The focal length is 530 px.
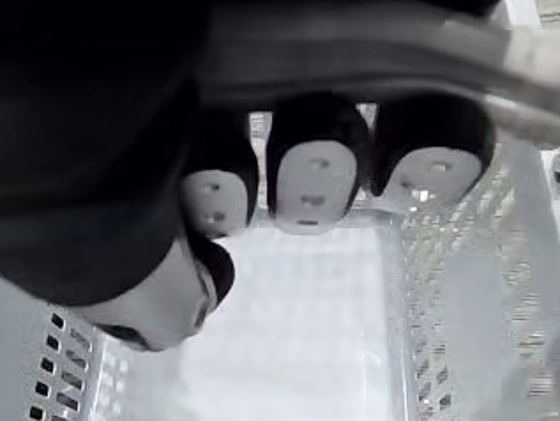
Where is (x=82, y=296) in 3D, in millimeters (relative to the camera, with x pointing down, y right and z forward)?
(13, -30, 77)

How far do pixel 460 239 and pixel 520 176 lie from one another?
0.276 ft

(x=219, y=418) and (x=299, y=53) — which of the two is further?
(x=219, y=418)

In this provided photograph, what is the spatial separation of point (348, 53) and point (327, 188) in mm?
23

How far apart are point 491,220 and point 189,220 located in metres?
0.160

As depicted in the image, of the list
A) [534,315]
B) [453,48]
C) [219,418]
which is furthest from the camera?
[219,418]

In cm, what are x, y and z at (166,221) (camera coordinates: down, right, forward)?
(0.2, -1.6, 7.5)

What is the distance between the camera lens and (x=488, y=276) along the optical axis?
225 mm

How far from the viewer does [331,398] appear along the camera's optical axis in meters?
0.346

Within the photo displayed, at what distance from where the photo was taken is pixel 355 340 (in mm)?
364

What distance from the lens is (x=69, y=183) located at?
0.058 meters

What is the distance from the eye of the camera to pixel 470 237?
251mm

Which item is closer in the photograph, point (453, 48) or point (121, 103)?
point (121, 103)

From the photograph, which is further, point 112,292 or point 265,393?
point 265,393

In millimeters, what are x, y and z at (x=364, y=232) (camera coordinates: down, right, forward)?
(17, 61, 404)

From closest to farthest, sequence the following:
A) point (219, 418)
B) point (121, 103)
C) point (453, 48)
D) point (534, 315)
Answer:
1. point (121, 103)
2. point (453, 48)
3. point (534, 315)
4. point (219, 418)

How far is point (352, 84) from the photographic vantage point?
3.14 inches

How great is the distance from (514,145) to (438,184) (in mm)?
114

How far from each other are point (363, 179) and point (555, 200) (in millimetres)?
105

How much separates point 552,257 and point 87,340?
286 mm

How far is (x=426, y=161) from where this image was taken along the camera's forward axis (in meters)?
0.086

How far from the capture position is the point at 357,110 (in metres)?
0.086

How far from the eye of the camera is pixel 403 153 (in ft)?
0.280
